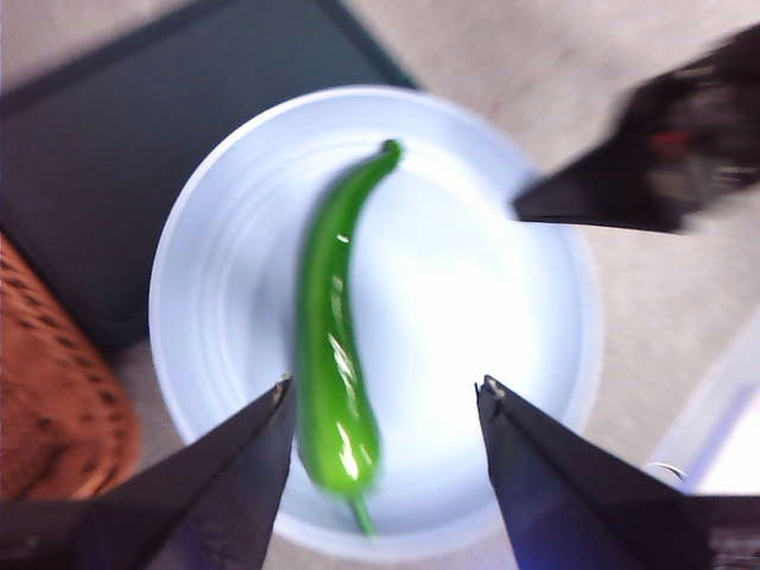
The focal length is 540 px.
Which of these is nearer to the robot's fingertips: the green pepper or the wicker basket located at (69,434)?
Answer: The green pepper
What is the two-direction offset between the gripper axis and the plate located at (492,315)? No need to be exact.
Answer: Right 6 centimeters, down 6 centimeters
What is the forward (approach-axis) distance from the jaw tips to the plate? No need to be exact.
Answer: 18 centimeters
